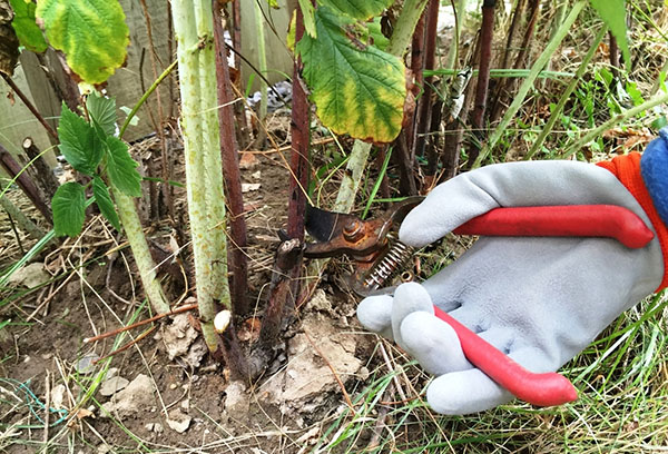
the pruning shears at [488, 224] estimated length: 190 mm.
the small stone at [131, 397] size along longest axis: 40 mm.
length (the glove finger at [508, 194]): 119 mm.
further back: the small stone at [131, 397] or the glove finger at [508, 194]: The small stone.
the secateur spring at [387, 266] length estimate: 42 mm.
